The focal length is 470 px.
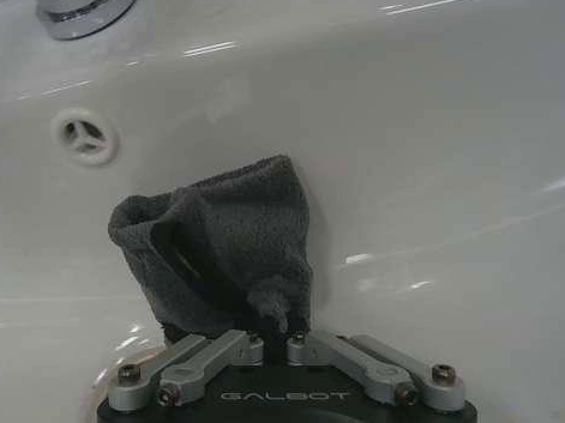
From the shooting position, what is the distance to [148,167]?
0.21 metres

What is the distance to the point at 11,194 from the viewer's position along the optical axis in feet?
0.76

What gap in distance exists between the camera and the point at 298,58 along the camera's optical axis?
193 mm

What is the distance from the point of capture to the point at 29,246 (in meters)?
0.25

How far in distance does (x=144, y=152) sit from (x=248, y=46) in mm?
66

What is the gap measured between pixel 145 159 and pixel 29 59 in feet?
0.26

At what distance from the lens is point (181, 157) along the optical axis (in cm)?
20.8

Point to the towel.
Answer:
[222, 241]

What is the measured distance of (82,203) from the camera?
0.23 metres

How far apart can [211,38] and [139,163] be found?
0.06 meters

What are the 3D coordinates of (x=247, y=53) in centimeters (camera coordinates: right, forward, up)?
(-1.4, 19.1, 6.4)

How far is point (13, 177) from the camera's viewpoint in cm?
22.7

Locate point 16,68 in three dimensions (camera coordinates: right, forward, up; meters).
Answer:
(-0.129, 0.218, 0.070)

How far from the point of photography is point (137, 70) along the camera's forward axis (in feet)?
0.65
